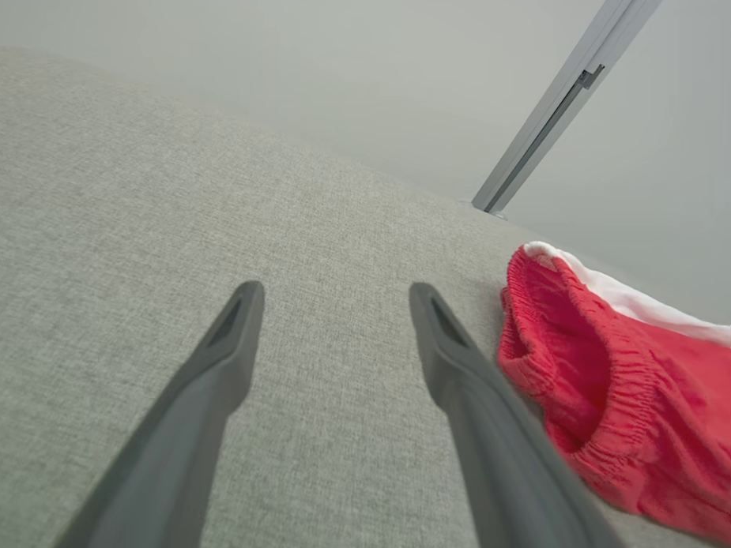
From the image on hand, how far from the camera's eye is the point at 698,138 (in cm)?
59.1

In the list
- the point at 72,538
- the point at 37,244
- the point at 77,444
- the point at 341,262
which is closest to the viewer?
the point at 72,538

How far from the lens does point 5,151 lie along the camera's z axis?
19.5 cm

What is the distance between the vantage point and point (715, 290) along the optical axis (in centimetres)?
75.0

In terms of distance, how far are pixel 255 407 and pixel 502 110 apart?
58.0cm

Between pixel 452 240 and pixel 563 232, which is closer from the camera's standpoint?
pixel 452 240

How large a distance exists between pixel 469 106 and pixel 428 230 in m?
0.378

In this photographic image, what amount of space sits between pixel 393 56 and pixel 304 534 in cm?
58.0

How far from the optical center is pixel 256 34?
0.543 m

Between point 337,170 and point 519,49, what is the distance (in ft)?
1.273

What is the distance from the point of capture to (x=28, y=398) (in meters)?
0.121

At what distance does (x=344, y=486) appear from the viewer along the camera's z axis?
0.139 meters

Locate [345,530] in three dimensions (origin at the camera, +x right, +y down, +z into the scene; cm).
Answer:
(-0.6, 8.6, 13.0)

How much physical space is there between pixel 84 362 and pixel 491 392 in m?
0.139

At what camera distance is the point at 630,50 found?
53.0 cm

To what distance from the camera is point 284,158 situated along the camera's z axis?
302mm

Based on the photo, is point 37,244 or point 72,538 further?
point 37,244

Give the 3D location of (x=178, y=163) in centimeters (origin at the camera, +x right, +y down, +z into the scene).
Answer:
(-11.8, -7.0, 24.1)

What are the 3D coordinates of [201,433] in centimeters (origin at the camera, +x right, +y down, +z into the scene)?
(-2.8, 2.8, 6.7)

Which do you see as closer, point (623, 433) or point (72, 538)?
point (72, 538)

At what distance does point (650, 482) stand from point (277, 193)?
0.246 m

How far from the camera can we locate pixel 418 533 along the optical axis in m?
0.137

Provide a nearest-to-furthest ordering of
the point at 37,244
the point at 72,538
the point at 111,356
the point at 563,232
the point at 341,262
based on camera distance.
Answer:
the point at 72,538 → the point at 111,356 → the point at 37,244 → the point at 341,262 → the point at 563,232
